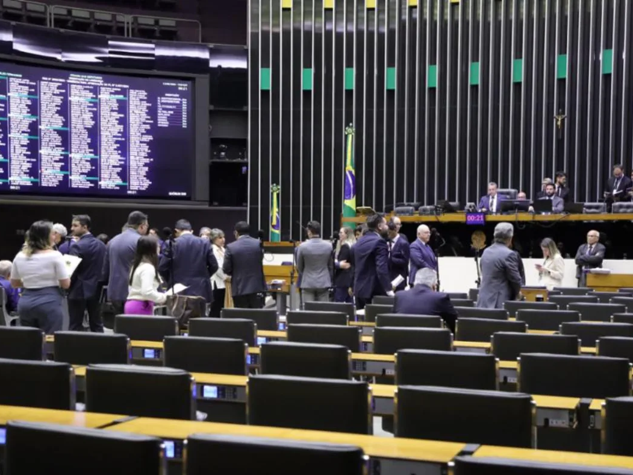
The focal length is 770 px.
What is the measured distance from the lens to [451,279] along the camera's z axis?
11.7 m

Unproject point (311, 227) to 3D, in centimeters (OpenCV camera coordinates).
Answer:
(-5, -11, 870)

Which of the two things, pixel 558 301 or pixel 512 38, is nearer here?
pixel 558 301

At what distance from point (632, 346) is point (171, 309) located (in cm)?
375

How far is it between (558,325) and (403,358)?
8.34ft

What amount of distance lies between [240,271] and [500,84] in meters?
10.9

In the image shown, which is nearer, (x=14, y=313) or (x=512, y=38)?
(x=14, y=313)

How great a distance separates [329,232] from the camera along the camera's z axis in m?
18.7

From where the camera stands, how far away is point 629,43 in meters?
16.0

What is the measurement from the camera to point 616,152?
16.2 meters

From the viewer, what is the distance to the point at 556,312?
575 cm

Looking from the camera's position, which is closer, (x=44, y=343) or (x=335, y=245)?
(x=44, y=343)

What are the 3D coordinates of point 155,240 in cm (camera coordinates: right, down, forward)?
(-122, 2, 585)

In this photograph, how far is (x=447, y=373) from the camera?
3583 millimetres

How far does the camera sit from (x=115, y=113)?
49.3 feet

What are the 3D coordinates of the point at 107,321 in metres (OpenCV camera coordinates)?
(-2.66, 1.07, 9.82)

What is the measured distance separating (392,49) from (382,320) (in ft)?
45.4

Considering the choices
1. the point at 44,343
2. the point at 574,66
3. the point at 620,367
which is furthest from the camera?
the point at 574,66

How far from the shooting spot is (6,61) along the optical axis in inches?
541

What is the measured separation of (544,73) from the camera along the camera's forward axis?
55.5 ft

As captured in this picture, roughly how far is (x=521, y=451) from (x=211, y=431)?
1010mm

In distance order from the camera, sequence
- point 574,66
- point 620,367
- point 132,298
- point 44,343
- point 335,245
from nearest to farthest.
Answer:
point 620,367, point 44,343, point 132,298, point 335,245, point 574,66

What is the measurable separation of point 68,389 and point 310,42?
1628cm
